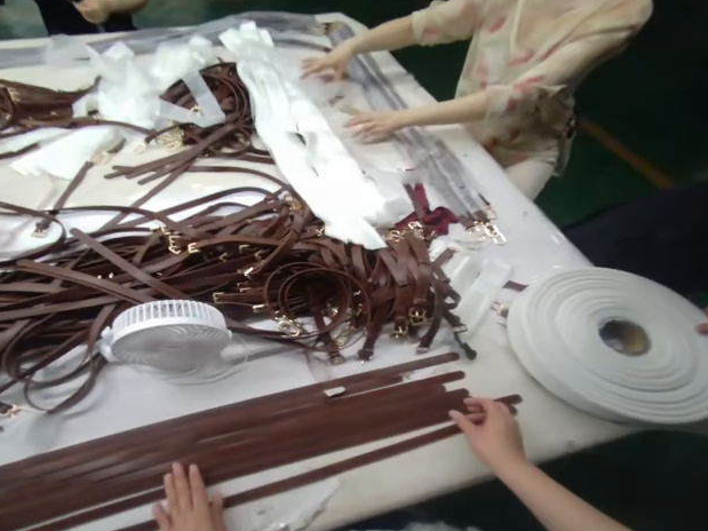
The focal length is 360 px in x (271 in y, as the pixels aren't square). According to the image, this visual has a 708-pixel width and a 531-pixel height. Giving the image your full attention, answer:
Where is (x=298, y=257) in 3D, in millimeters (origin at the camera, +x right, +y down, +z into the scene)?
(-114, -19, 700)

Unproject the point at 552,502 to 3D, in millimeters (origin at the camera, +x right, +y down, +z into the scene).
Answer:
(206, 333, 374)

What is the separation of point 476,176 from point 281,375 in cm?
81.9

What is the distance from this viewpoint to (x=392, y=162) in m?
1.03

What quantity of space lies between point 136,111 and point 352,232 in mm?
757

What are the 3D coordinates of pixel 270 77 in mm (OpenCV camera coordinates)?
(-259, -729, 1140)

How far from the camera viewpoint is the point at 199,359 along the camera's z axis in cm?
55.5

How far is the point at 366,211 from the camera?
2.770ft

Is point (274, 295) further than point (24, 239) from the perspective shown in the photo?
No

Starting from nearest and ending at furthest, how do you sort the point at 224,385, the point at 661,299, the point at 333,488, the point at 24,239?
the point at 333,488 < the point at 224,385 < the point at 24,239 < the point at 661,299

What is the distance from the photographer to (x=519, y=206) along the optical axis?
3.248 feet

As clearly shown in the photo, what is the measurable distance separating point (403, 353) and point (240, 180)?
2.196ft

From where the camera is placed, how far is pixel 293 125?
1.04 m

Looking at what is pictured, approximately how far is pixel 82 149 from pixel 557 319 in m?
1.22

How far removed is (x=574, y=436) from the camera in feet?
2.08

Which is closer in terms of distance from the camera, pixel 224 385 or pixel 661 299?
pixel 224 385

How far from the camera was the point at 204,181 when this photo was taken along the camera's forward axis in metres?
0.89

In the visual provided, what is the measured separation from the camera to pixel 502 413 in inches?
21.44

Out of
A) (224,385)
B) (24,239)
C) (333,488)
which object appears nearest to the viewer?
(333,488)

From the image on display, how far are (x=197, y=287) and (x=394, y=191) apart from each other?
1.902 ft

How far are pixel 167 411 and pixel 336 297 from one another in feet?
1.35

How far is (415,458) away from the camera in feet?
1.71
